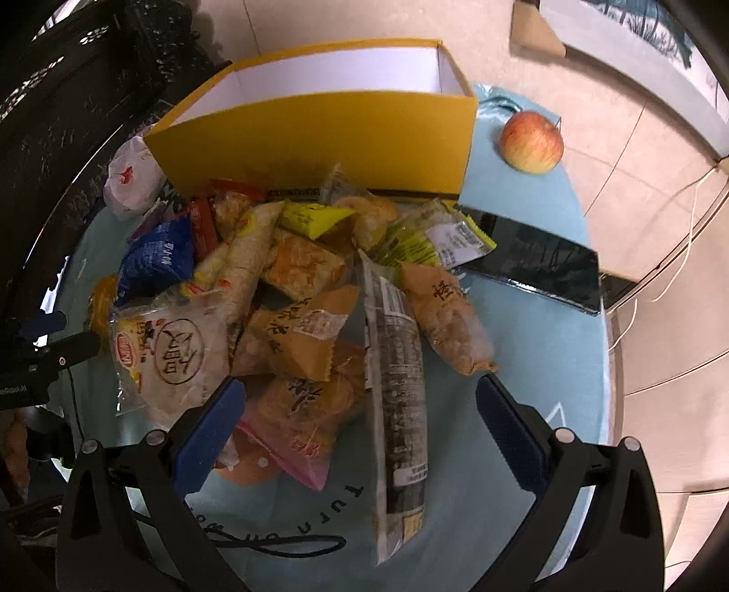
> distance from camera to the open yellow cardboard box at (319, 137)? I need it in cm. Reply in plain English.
It's 20.3cm away.
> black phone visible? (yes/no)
Yes
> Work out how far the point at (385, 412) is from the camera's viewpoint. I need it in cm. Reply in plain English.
That's 12.9cm.
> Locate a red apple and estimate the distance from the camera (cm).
(532, 142), 22.7cm
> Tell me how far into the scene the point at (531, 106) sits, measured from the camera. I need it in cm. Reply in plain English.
I'd say 32.6cm.
